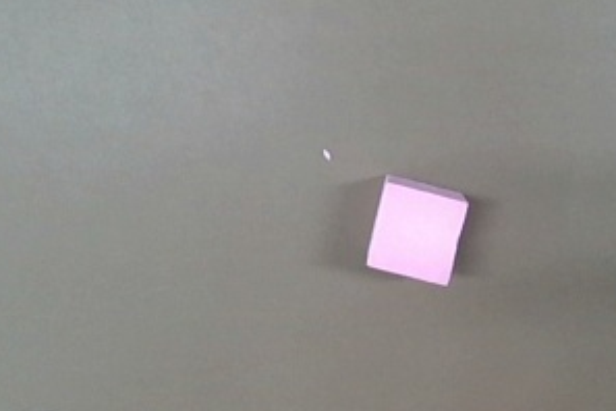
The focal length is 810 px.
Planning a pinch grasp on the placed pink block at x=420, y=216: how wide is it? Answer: 5.9 centimeters
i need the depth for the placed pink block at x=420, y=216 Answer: 57.1 centimeters
